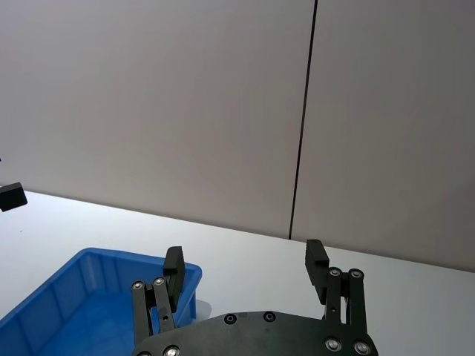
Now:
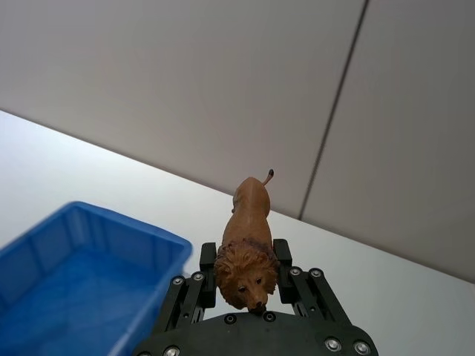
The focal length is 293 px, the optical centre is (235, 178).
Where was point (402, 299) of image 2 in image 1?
[392, 292]
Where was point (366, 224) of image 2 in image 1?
[347, 233]
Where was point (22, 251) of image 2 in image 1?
[45, 298]
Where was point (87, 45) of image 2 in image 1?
[79, 115]
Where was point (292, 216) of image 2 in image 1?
[282, 237]
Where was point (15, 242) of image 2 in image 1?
[38, 290]
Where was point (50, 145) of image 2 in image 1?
[48, 208]
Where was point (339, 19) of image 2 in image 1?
[291, 69]
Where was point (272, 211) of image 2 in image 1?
[263, 236]
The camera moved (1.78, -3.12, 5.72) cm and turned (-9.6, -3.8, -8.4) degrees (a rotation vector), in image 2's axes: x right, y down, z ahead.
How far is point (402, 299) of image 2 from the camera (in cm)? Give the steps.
In image 1: (392, 292)
Lens distortion: small
Without the rotation = (392, 292) rotated by (9.6, 3.8, 8.4) degrees = (393, 264)
Shift in y = 264 - 299 = -35 px
Pixels from centre = 264 - 178 = 86 px
Depth = (focal length * move down - pixels from centre * move ahead) / shift = (293 * (-3.12) - 86 * 5.72) / (-35) = (-914.16 - 491.92) / (-35) = -1406.08 / (-35) = 40.2 cm
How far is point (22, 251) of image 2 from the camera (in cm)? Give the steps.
In image 1: (45, 298)
Lens distortion: small
Without the rotation = (45, 298) rotated by (9.6, 3.8, 8.4) degrees = (68, 216)
Shift in x = 68 - 22 = 46 px
Pixels from centre = 68 - 235 = -167 px
Depth = (focal length * move right - pixels from centre * move ahead) / shift = (293 * 1.78 - (-167) * 5.72) / 46 = (521.54 - (-955.24)) / 46 = 1476.78 / 46 = 32.1 cm
